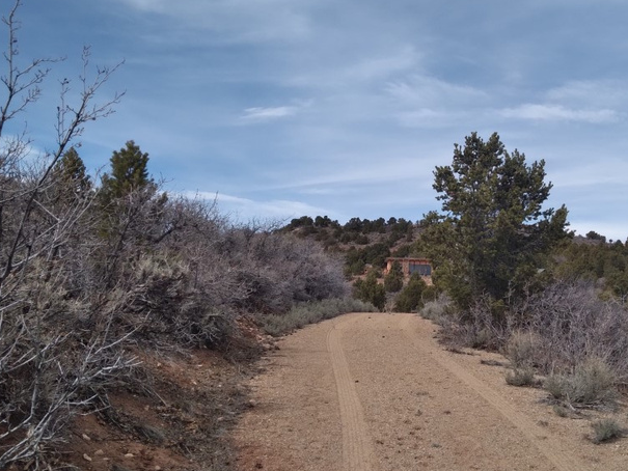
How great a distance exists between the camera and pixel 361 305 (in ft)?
100

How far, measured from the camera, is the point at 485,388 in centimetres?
1068

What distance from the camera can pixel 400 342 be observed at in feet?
56.3

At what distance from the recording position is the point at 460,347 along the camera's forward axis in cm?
1629

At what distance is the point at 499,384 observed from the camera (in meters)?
11.1

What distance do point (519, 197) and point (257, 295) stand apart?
1044 centimetres

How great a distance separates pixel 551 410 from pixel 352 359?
589cm

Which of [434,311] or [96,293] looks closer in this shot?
[96,293]

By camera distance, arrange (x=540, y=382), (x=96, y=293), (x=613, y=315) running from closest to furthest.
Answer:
(x=96, y=293), (x=540, y=382), (x=613, y=315)

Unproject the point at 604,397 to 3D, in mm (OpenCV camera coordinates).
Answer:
(4427, 2493, 9159)

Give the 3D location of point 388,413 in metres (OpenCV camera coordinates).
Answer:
(1.11, 2.62, 9.23)

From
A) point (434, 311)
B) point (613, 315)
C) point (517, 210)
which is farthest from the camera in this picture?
point (434, 311)

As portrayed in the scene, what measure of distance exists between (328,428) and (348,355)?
6383mm

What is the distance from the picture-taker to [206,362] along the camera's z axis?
12610 mm

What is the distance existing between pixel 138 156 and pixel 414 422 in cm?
2001

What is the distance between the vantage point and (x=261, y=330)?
1879 centimetres

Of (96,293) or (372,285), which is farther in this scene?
(372,285)

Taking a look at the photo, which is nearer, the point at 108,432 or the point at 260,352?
the point at 108,432

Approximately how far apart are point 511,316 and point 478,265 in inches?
84.1

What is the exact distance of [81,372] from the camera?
449cm

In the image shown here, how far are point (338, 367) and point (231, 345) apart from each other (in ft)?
8.91

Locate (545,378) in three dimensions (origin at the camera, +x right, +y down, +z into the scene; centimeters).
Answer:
(405, 251, 1063)

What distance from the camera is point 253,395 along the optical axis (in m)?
10.7
